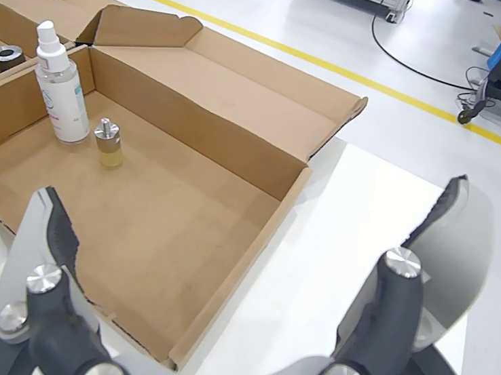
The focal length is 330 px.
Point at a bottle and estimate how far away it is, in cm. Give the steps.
Location: (60, 91)
Opposite edges: (41, 22), (77, 142)
Size in pixels = √((77 - 41)² + (142 - 22)²) = 125 px
Physical size ≈ 13.9 cm
Depth = focal length · physical size / size in pixels = 330 · 13.9 / 125 = 36.7 cm
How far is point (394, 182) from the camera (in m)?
0.440
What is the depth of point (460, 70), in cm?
213.7
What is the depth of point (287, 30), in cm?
217.5
